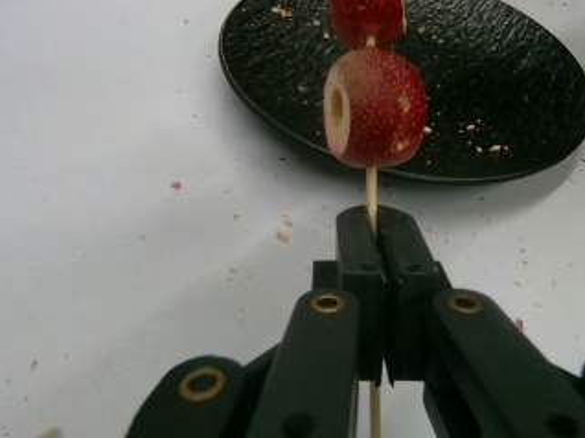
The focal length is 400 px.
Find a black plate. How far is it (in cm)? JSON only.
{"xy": [508, 92], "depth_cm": 22.9}
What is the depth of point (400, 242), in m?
0.08
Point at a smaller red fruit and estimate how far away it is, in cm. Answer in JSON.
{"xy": [374, 87], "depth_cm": 8.0}
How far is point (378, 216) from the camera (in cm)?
9.3
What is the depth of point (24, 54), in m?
0.22
